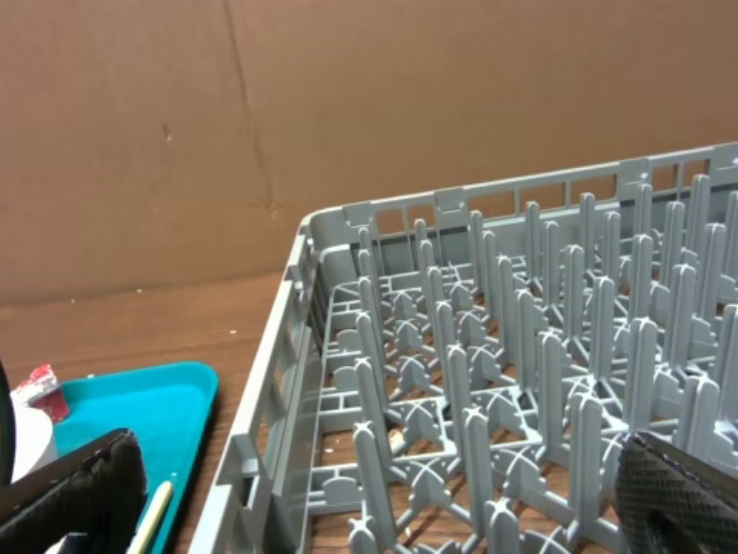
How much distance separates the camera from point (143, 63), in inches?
Its depth is about 22 in.

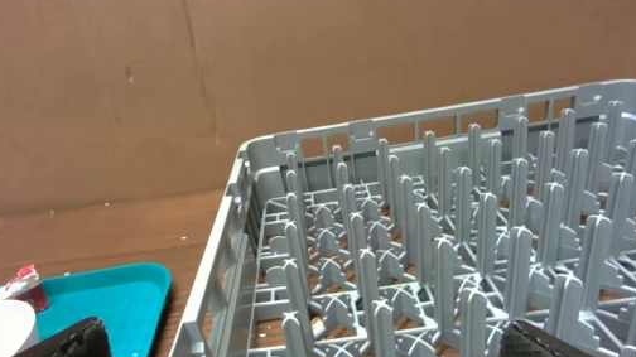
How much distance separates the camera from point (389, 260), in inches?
Its depth is about 15 in.

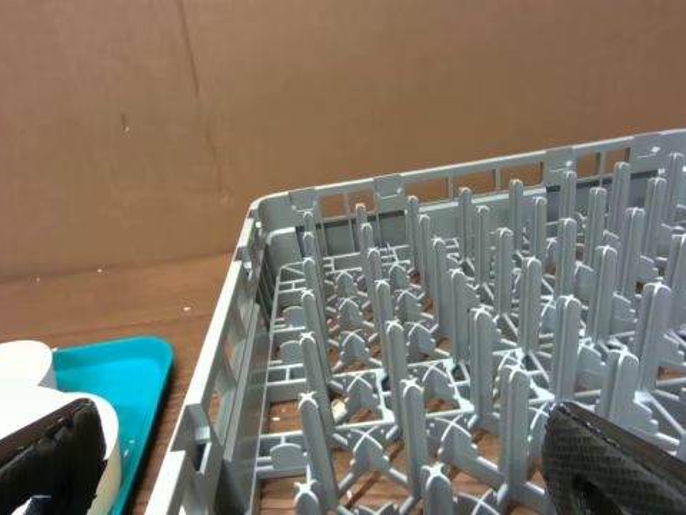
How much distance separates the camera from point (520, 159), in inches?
Its depth is about 20 in.

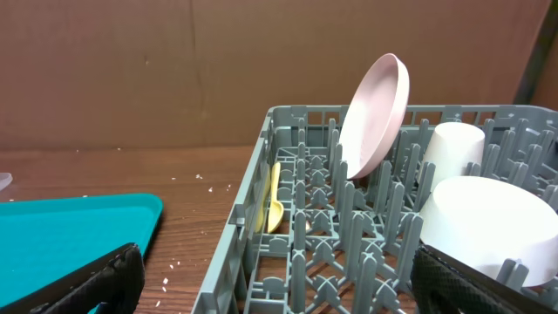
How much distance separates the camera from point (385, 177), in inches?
Its depth is about 14 in.

